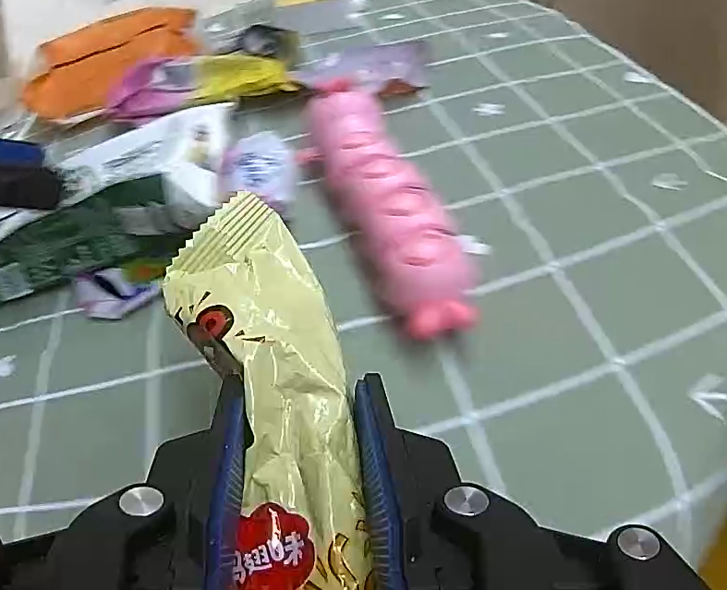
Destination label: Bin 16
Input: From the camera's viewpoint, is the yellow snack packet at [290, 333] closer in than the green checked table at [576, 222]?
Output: yes
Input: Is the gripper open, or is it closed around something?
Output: Closed around a packet
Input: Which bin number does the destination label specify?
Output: Bin 16
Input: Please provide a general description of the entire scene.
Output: A black gripper with blue pads holds a pale yellow packet above a green surface marked with a white grid. A pink segmented object lies beyond it, and several colourful packets are gathered towards the upper left.
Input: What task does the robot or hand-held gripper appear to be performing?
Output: Picking up and sorting packets
